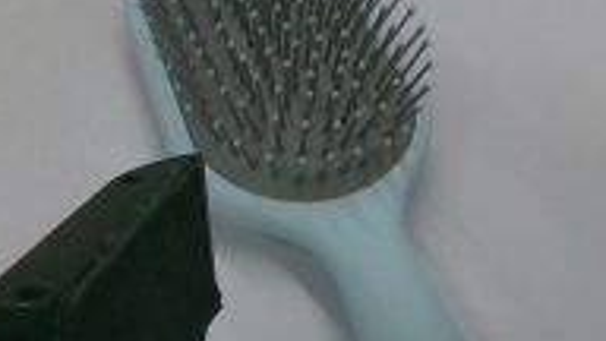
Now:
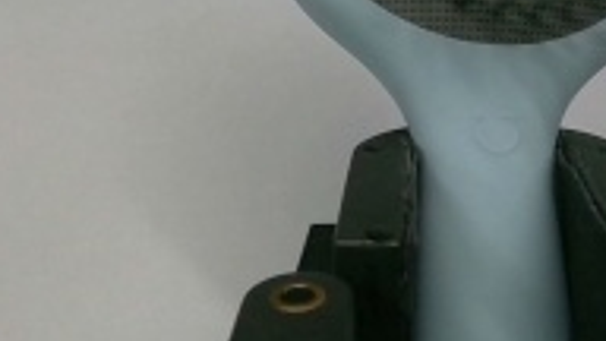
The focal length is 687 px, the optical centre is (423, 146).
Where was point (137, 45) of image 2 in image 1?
out of view
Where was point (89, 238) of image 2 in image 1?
out of view
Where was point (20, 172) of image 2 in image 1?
out of view
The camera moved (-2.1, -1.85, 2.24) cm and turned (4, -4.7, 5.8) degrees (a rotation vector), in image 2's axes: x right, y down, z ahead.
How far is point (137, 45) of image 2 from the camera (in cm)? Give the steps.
Match in image 1: out of view, so can't triangulate
Estimated depth ≈ 23.7 cm
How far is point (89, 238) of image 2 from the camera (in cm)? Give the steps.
Match in image 1: out of view, so can't triangulate
Estimated depth ≈ 18.6 cm
